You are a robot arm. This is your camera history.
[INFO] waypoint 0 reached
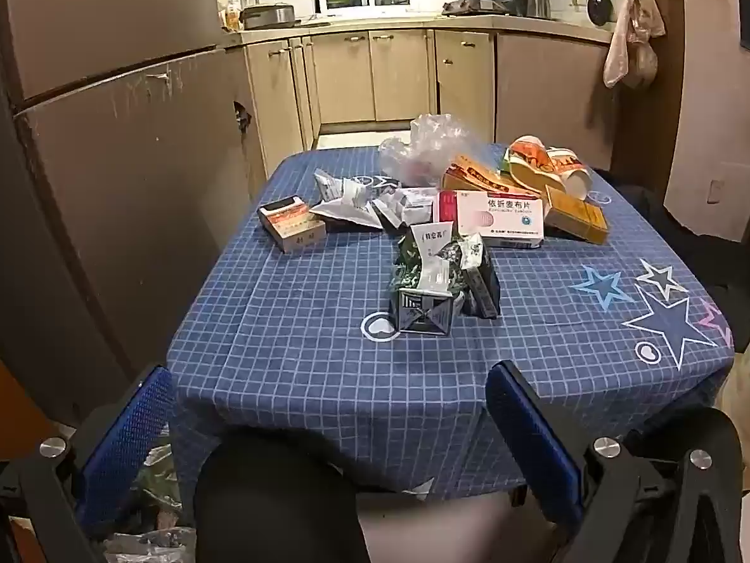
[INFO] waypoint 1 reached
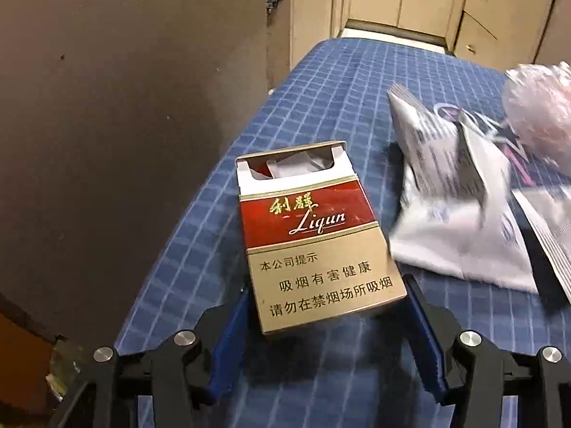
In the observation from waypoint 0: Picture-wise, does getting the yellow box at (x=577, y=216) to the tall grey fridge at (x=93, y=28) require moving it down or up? up
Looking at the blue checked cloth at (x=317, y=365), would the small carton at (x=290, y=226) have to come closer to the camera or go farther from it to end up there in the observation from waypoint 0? closer
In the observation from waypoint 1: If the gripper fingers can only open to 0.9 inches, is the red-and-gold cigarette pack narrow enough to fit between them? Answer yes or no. no
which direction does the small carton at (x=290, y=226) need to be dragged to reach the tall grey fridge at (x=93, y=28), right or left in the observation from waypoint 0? left
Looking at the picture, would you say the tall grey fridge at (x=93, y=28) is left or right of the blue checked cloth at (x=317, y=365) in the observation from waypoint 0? left
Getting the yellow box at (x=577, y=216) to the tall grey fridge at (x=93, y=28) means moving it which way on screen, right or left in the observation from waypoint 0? left
